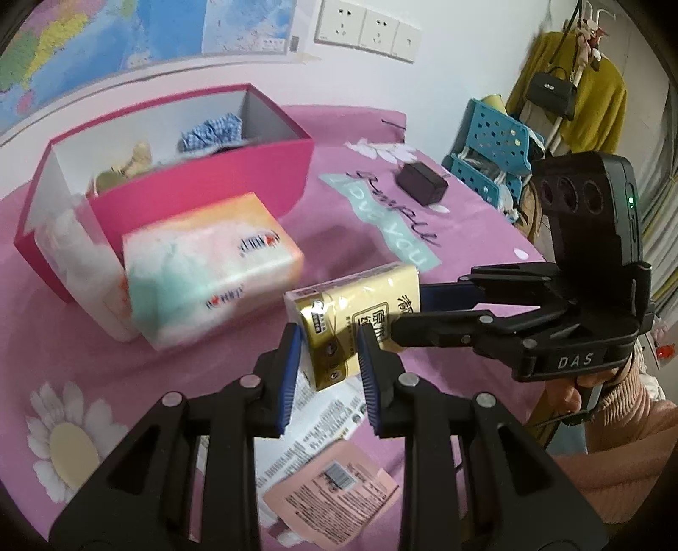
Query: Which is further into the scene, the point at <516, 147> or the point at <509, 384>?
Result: the point at <516, 147>
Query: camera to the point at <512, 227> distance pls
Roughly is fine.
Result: around 0.39 m
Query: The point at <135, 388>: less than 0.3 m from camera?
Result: yes
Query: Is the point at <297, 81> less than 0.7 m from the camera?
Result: yes
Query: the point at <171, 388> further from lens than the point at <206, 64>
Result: no
